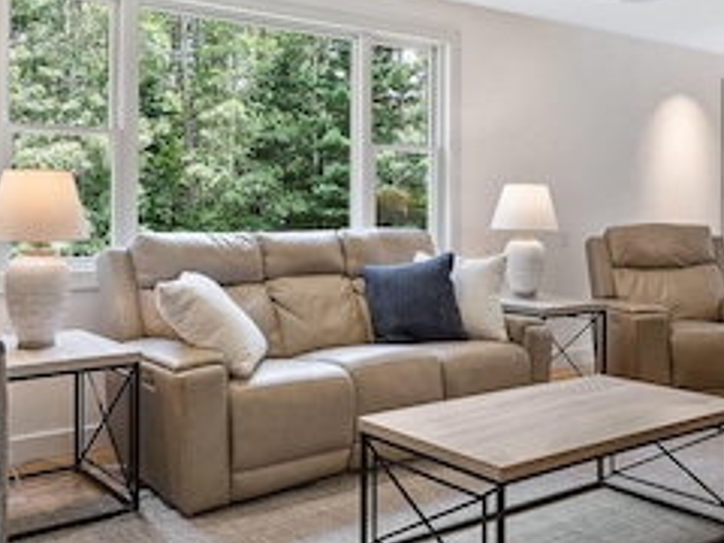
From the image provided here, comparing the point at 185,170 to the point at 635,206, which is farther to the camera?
the point at 635,206

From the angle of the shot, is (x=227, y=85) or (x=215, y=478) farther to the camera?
(x=227, y=85)

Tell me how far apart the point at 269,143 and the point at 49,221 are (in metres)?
1.62

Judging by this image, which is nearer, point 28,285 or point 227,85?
point 28,285

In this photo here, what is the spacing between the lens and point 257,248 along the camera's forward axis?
3.86 m

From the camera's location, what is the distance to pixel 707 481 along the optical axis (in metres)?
3.37

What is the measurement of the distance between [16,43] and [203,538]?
2277 millimetres

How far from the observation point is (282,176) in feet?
14.7

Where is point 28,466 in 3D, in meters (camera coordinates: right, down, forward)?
(-1.41, 0.81, 3.52)

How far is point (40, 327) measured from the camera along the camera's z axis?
3.05m

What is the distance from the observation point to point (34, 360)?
2.84 meters

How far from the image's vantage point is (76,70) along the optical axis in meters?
3.76

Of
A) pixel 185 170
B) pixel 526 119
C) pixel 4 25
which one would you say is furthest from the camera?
pixel 526 119

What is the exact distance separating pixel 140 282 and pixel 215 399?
787 mm

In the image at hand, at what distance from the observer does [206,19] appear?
4.15 metres

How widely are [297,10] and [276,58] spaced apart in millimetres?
276

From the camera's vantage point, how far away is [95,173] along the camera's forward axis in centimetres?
382

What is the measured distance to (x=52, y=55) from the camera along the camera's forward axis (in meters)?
3.70

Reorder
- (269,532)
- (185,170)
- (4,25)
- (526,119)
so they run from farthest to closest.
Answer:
(526,119) > (185,170) > (4,25) > (269,532)

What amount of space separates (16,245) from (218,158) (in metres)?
1.10

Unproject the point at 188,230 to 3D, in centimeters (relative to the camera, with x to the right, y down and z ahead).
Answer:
(-87, -21, 411)

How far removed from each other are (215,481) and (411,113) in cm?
277

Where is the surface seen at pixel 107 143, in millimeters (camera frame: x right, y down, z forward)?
(-1192, -602, 3831)
